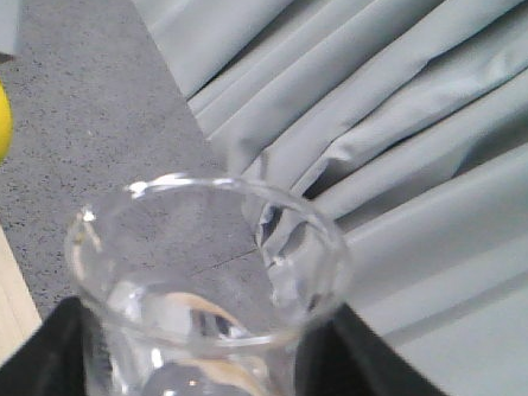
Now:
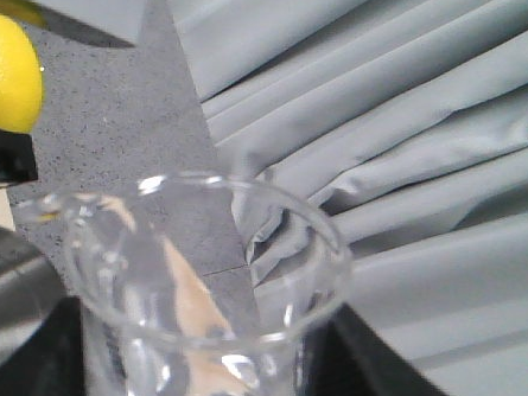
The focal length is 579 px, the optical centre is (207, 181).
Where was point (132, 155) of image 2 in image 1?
[122, 162]
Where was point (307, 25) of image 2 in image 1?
[274, 4]
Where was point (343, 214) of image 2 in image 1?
[342, 181]
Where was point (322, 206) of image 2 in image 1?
[319, 180]
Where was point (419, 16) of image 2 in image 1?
out of view
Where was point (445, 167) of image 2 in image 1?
[432, 117]
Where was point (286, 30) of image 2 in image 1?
[255, 13]
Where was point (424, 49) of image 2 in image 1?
[389, 4]
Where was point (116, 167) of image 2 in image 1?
[108, 176]
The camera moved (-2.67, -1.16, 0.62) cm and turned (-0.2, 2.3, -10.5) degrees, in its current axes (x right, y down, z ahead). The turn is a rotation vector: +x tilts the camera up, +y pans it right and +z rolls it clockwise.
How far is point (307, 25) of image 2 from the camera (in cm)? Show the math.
Match in image 1: (274, 4)
Lens distortion: small
Corrected for the turn = (274, 4) rotated by (0.2, -2.3, 10.5) degrees = (282, 16)
Shift in x = 282 − 307 = -25 px
Pixels from centre = 282 − 207 = 75 px
Depth = (focal length × move right − pixels from centre × move ahead) / shift = (579 × (-2.67) − 75 × 0.62) / (-25) = (-1545.93 − 46.5) / (-25) = -1592.43 / (-25) = 63.7 cm
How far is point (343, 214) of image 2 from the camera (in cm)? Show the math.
Match in image 1: (342, 181)
Lens distortion: small
Corrected for the turn = (342, 181) rotated by (0.2, -2.3, 10.5) degrees = (316, 201)
Shift in x = 316 − 343 = -27 px
Pixels from centre = 316 − 207 = 109 px
Depth = (focal length × move right − pixels from centre × move ahead) / shift = (579 × (-2.67) − 109 × 0.62) / (-27) = (-1545.93 − 67.58) / (-27) = -1613.51 / (-27) = 59.8 cm
